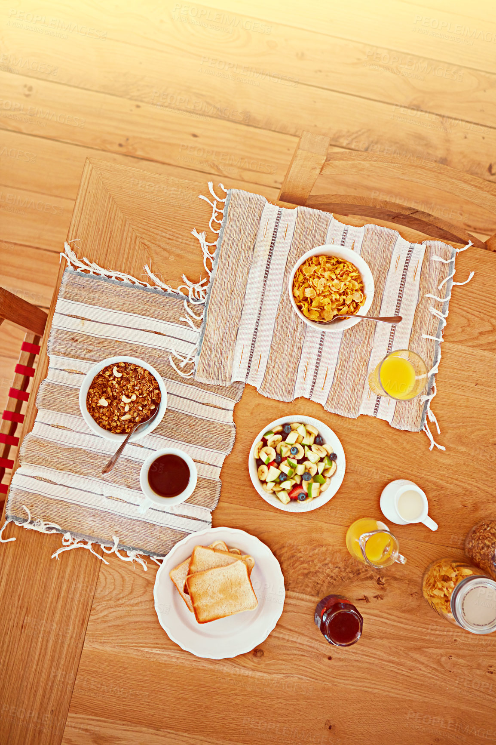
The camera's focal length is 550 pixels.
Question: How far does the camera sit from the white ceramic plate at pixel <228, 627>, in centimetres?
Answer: Depth: 99.9 centimetres.

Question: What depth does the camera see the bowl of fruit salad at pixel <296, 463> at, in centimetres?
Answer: 99.9 centimetres.

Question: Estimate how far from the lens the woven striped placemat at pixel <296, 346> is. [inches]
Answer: I'd say 41.9 inches.

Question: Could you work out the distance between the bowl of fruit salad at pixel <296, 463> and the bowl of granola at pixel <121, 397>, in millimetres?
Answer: Best guess: 337 millimetres.

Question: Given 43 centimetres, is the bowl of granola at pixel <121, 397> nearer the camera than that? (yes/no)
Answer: No

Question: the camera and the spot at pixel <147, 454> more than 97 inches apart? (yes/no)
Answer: No

